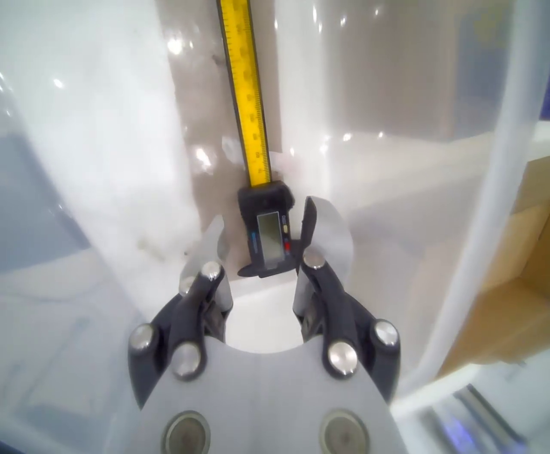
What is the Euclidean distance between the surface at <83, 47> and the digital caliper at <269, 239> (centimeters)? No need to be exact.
Best guess: 14 centimeters.
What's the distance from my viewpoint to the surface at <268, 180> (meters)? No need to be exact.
About 0.13 meters from the camera.
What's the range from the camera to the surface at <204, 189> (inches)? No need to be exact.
Close to 5 inches.
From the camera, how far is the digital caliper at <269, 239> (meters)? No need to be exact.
About 0.14 meters from the camera.
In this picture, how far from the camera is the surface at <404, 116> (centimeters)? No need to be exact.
14 centimeters or so.
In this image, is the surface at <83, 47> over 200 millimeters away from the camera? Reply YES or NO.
NO
